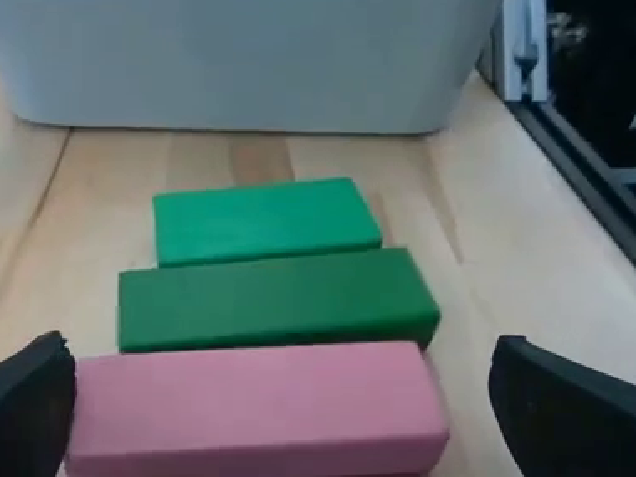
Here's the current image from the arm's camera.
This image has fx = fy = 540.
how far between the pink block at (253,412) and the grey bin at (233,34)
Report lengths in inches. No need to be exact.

5

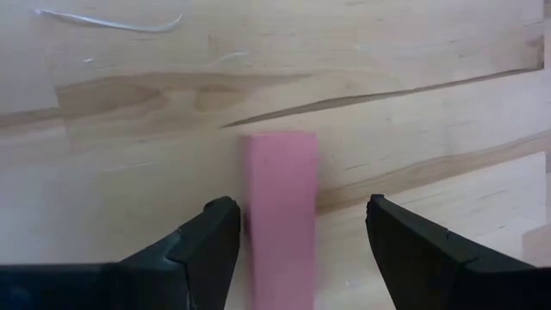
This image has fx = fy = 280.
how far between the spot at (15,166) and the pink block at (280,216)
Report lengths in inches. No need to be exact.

3

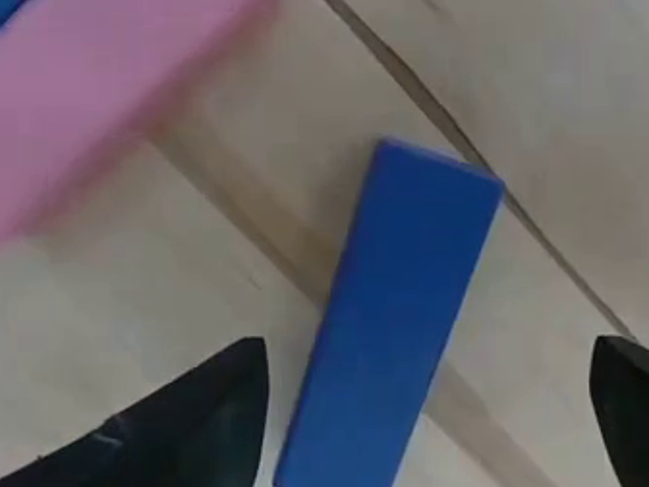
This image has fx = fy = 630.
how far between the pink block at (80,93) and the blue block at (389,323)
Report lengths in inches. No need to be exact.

3

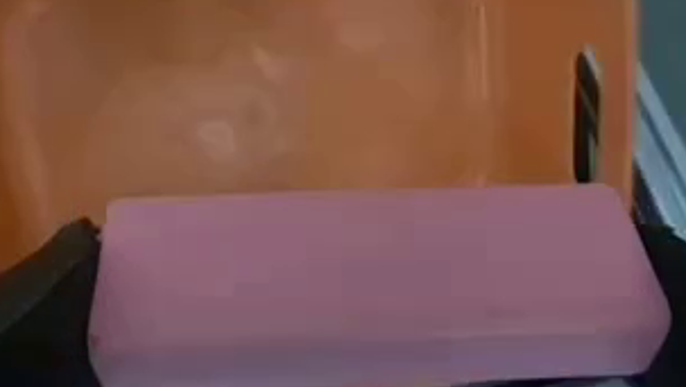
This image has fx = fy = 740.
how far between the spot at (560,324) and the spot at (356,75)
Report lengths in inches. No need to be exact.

7

